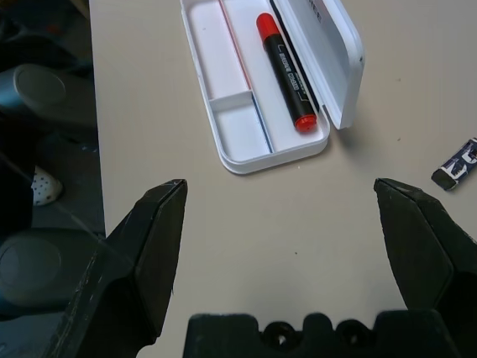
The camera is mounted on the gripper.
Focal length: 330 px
> will need to grip the marker located at (285, 71), how wide is it
Reply in plain English.
That'd be about 0.7 in.
> How far does the camera sit from the case located at (243, 130)? Reply in plain English.
Approximately 10.4 in.
